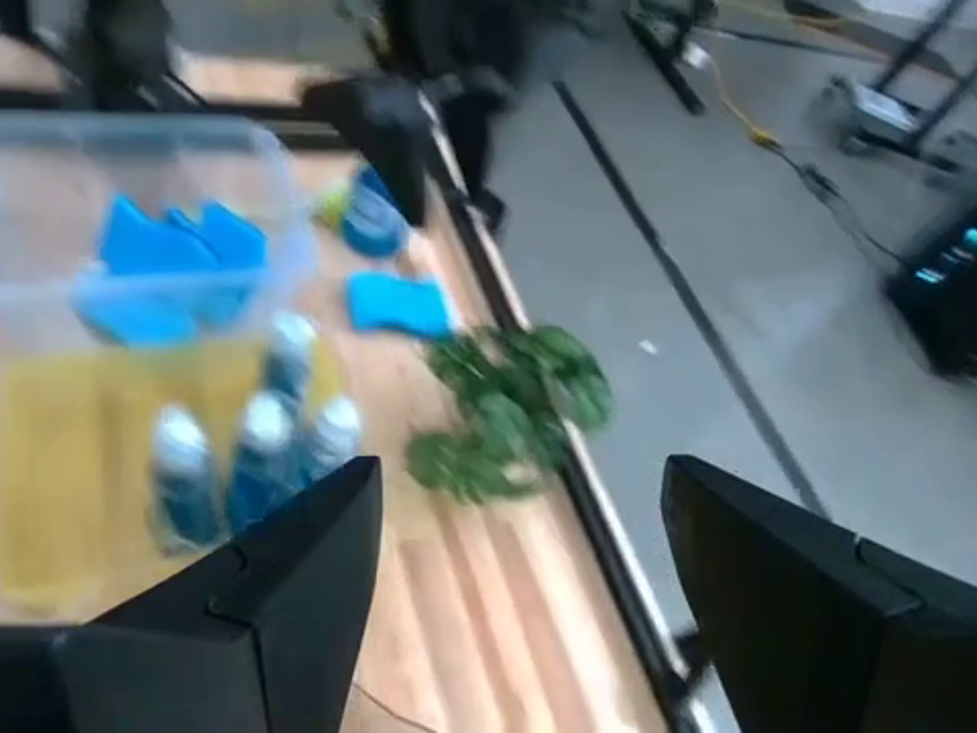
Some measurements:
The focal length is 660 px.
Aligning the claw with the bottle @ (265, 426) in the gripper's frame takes 0.143 m left and 0.129 m down.
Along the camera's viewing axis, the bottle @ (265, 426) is 0.423 m out.
